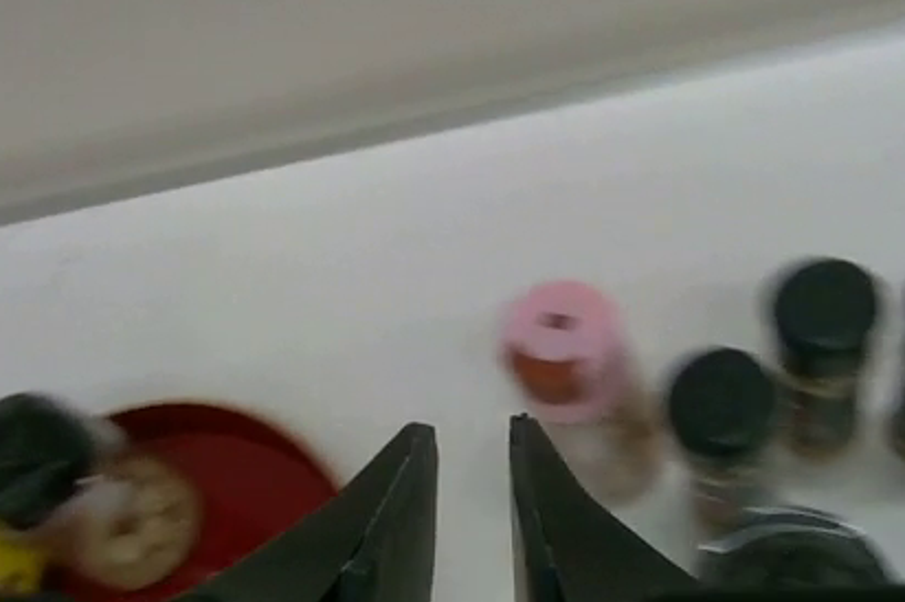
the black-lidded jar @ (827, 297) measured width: 1.1 inches
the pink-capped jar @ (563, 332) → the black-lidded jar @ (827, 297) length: 3.7 inches
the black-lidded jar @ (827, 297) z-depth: 11.9 inches
